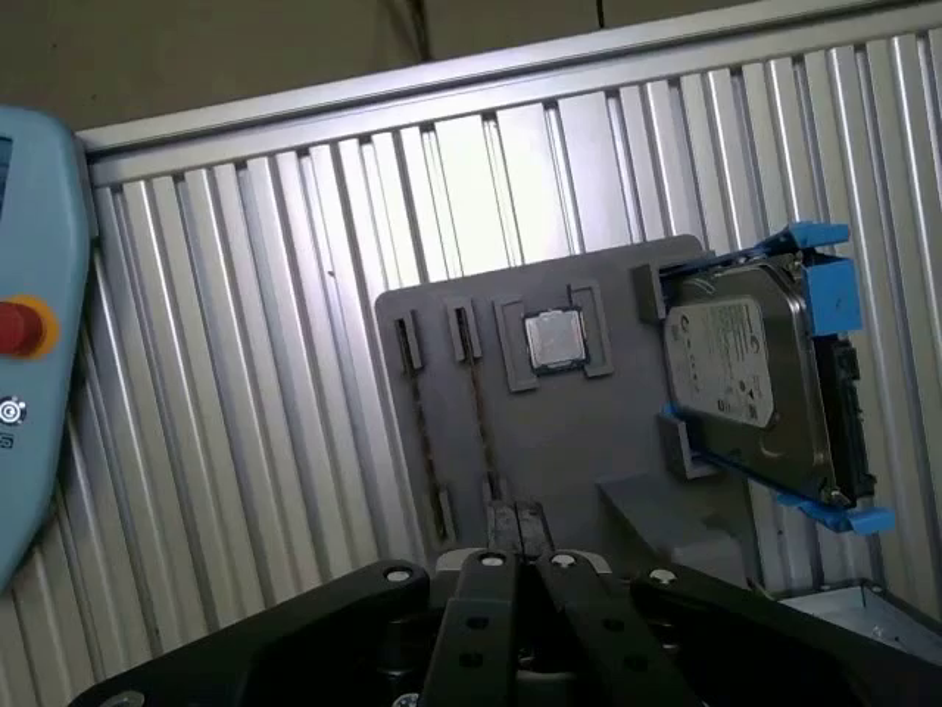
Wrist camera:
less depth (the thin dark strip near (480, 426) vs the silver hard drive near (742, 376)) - The silver hard drive
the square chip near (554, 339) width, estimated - 3.4 cm
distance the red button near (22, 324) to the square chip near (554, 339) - 29.8 cm
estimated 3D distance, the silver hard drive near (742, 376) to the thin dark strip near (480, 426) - 15.6 cm
